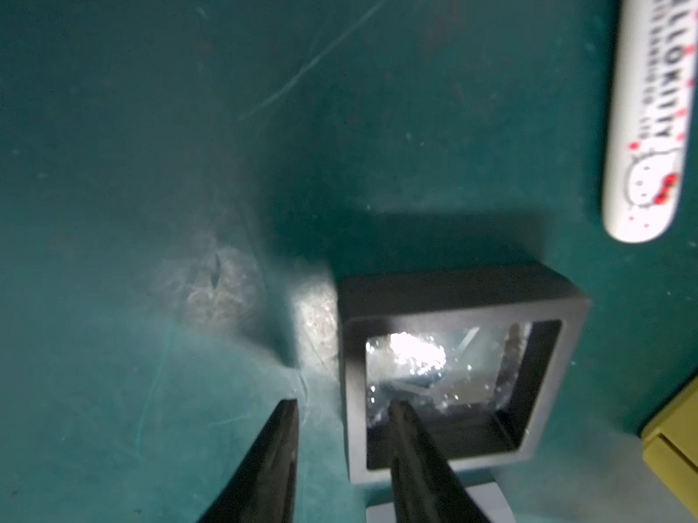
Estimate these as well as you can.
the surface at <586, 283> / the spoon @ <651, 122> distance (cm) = 5.0
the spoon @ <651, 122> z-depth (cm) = 7.0
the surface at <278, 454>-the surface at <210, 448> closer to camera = surface at <278, 454>
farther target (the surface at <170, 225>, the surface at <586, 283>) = surface at <586, 283>
